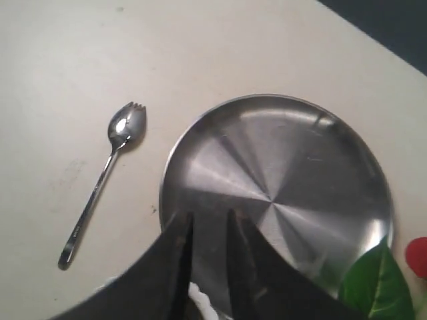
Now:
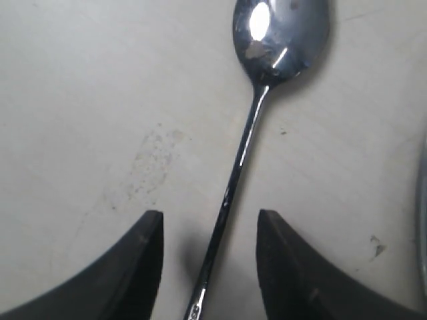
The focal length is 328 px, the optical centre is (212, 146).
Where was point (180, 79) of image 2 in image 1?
[88, 142]
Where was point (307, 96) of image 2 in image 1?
[133, 152]
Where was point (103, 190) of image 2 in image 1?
[50, 181]
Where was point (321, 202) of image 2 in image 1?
[134, 191]
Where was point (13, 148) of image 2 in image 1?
[18, 162]
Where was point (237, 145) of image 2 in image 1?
[106, 168]
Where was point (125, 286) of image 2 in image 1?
on the gripper
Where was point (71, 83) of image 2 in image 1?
[47, 141]
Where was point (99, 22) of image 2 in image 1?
[62, 121]
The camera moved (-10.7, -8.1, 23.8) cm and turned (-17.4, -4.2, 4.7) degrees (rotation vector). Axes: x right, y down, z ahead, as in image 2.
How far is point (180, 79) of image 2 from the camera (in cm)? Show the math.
Same point in image 1: (88, 142)
Lens distortion: small
Without the rotation = (88, 142) rotated by (17.4, 4.2, -4.7) degrees = (106, 50)
Parallax in x = 106 - 180 = -74 px
Pixels from centre = 106 - 212 = -106 px
Depth = (focal length * move right - pixels from centre * move ahead) / parallax = (328 * (-10.7) - (-106) * 23.8) / (-74) = (-3509.6 - (-2522.8)) / (-74) = -986.8 / (-74) = 13.3 cm
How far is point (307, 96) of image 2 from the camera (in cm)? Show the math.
Same point in image 1: (133, 152)
Lens distortion: small
Without the rotation = (133, 152) rotated by (17.4, 4.2, -4.7) degrees = (152, 56)
Parallax in x = 152 - 307 = -155 px
Pixels from centre = 152 - 212 = -60 px
Depth = (focal length * move right - pixels from centre * move ahead) / parallax = (328 * (-10.7) - (-60) * 23.8) / (-155) = (-3509.6 - (-1428)) / (-155) = -2081.6 / (-155) = 13.4 cm
